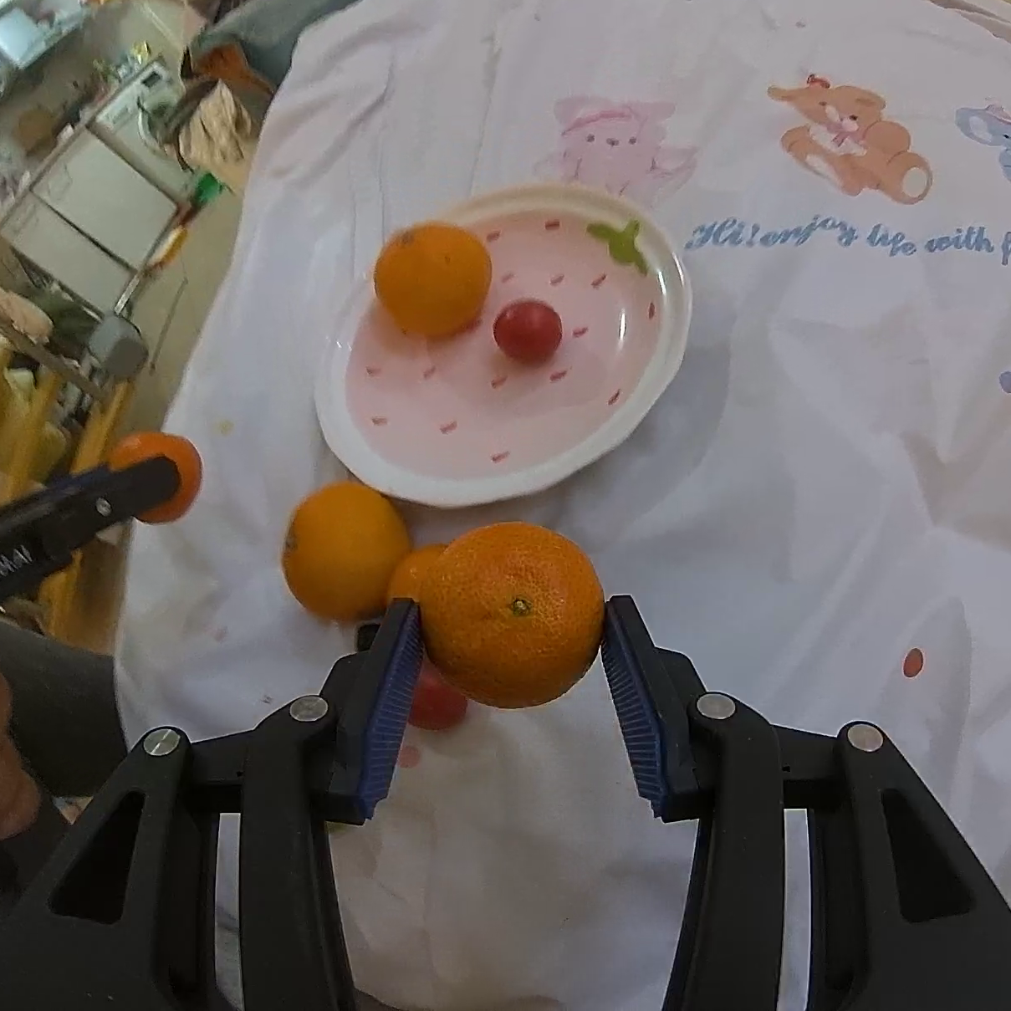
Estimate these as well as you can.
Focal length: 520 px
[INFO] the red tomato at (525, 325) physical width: 3 centimeters.
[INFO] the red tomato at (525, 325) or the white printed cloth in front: The white printed cloth.
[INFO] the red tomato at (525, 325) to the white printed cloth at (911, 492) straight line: 19 centimeters.
